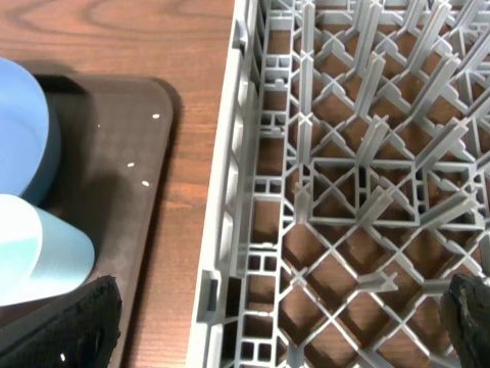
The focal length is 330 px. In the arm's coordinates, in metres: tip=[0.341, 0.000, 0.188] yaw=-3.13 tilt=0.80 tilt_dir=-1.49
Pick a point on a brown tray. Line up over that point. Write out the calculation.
Brown tray: pixel (112, 108)
Where the gripper would land: (292, 307)
Error right in the image ≈ -0.187 m
Error up in the image ≈ 0.194 m
Image right, in the arm's axes = (cos(yaw), sin(yaw)) = (cos(-3.13), sin(-3.13)) = (-1.000, -0.012)
Image up, in the arm's axes = (-sin(yaw), cos(yaw)) = (0.012, -1.000)
Move = error right × image right + error up × image up = -0.187 × (-1.000, -0.012) + 0.194 × (0.012, -1.000) = (0.189, -0.192) m
New position = tip + move = (0.341, 0.000) + (0.189, -0.192) = (0.530, -0.192) m
Distance to move = √(0.189² + (-0.192)²) = 0.269 m
Lined up before the move (within 0.02 m)? 0.269 ≥ 0.02, so no
